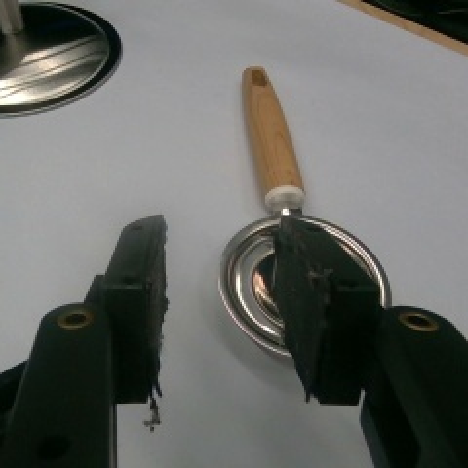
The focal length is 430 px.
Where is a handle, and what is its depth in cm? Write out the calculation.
Pixel: (275, 158)
Endpoints: (252, 143), (288, 134)
Span in pixels = √((288 - 252)² + (143 - 134)²) = 37 px
Real span ≈ 2.0 cm
Distance from the camera = focal length × real span / span in pixels = 430 × 2.0 / 37 = 23.2 cm
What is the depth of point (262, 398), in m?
0.167
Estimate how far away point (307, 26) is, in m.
0.339
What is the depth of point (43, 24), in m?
0.317
